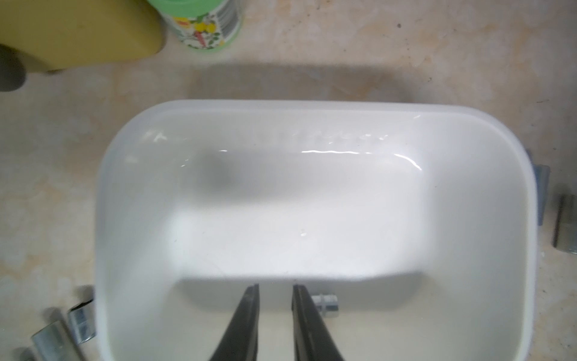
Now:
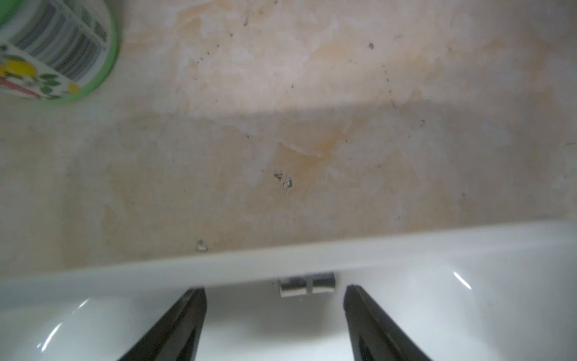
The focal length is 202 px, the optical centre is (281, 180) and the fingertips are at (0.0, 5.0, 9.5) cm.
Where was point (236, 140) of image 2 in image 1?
[307, 82]
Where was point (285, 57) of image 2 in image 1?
[341, 31]
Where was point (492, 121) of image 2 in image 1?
[481, 82]
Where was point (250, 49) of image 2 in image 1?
[320, 25]
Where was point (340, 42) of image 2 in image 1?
[378, 22]
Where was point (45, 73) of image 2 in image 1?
[217, 32]
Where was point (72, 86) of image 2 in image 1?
[221, 42]
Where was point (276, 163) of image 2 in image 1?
[330, 98]
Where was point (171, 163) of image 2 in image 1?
[268, 93]
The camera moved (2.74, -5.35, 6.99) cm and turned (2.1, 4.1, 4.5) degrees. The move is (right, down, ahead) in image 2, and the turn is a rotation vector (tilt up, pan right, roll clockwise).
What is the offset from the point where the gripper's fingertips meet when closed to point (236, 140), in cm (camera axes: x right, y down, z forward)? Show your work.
Same point in image 1: (307, 82)
Lens distortion: small, but non-square pixels can throw off triangulation
Depth ≈ 10.7 cm
Right of the camera = (x − centre x) × depth / focal length = (236 − 281) × 10.7 / 202 = -2.4 cm
Down from the camera = (y − centre y) × depth / focal length = (140 − 180) × 10.7 / 202 = -2.1 cm
Offset = (right, down, depth) − fingertips = (-2.4, -2.1, 10.7) − (0.0, 5.0, 9.5) = (-2.4, -7.1, 1.2) cm
Would closing now pinch that exact spot? no
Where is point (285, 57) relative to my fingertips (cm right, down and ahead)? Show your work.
Same point in image 1: (341, 31)
Lens distortion: small
With the camera's turn undone = (341, 31) rotated by (-2.1, -4.1, -4.5) degrees = (313, 41)
Parallax in x = 313 − 285 = 28 px
Pixels from centre = 313 − 281 = 32 px
Depth = (focal length × move right − pixels from centre × move ahead) / parallax = (202 × 2.74 − 32 × 6.99) / 28 = (553.48 − 223.68) / 28 = 329.8 / 28 = 11.8 cm
Right of the camera ≈ 0.3 cm
Down from the camera ≈ -6.7 cm
Offset = (right, down, depth) − fingertips = (0.3, -6.7, 11.8) − (0.0, 5.0, 9.5) = (0.3, -11.7, 2.3) cm
Would closing now pinch that exact spot? no
